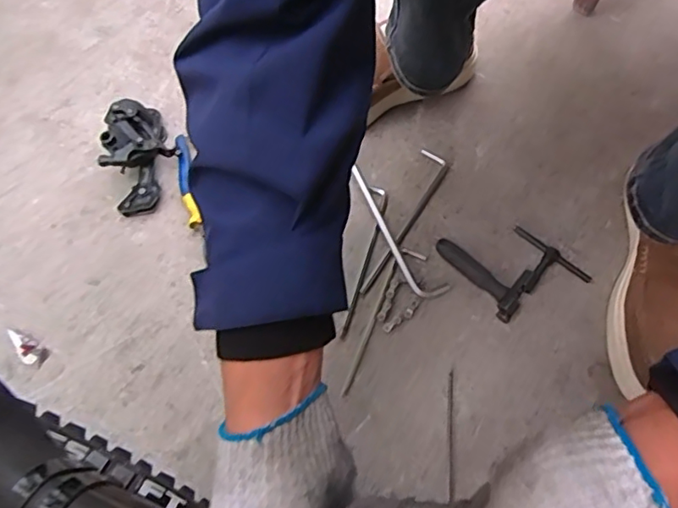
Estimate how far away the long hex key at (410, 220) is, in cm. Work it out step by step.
Opposite edges: (427, 150), (366, 293)
Real span: about 17.5 cm
Span in pixels = sqrt((427 - 366)^2 + (293 - 150)^2) = 155 px
Focal length: about 560 px
Depth = focal length * real span / span in pixels = 560 * 17.5 / 155 = 63.2 cm
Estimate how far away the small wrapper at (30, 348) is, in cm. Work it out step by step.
Opposite edges: (6, 330), (43, 363)
Real span: about 5.1 cm
Span in pixels = sqrt((43 - 6)^2 + (363 - 330)^2) = 50 px
Depth = focal length * real span / span in pixels = 560 * 5.1 / 50 = 57.1 cm
